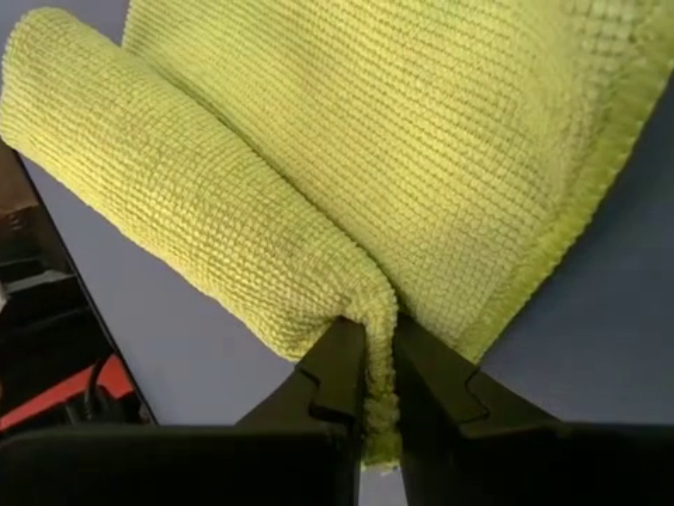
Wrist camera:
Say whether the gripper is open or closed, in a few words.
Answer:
Closed on the cloth
Less than 0.13 meters from the camera: is that where pixel (671, 99) is? Return a boolean.
Answer:
true
I want to know how far pixel (514, 83) is from the camera. Reply in plain English.
Answer:
Roughly 0.084 meters from the viewpoint.
How far is the point near (177, 211) from pixel (253, 127)? Reply in plain English.
Answer:
Looks like 0.031 meters.
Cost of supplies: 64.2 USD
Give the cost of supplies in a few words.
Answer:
64.2 USD
What's the depth of the point near (177, 211) in this frame? Reply in plain English.
Answer:
Roughly 0.118 meters.
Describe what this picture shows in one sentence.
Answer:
A black two-fingered gripper pinches a yellow, textured cloth over a plain grayish surface, with some dark and red items at the left edge.
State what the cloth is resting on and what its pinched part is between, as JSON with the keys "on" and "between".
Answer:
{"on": "grayish surface", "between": "gripper fingers"}
